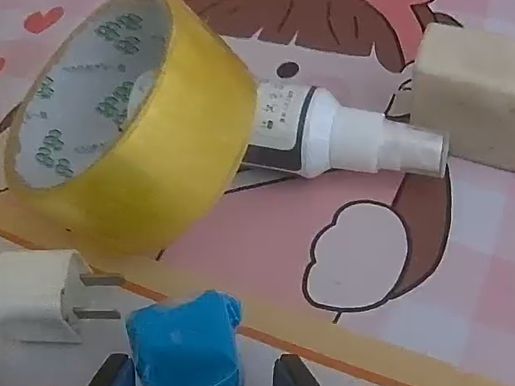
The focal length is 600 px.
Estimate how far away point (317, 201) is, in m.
0.211
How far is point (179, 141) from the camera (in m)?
0.173
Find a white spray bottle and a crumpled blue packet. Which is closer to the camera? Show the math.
White spray bottle: pixel (341, 138), depth ≈ 19.6 cm
Crumpled blue packet: pixel (187, 375), depth ≈ 13.2 cm
Compare the depths: 13.2 < 19.6
Answer: crumpled blue packet
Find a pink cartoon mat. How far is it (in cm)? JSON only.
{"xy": [500, 239], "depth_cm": 18.7}
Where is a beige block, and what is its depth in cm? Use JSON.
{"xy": [488, 93], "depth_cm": 17.9}
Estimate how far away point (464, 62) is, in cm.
18.4
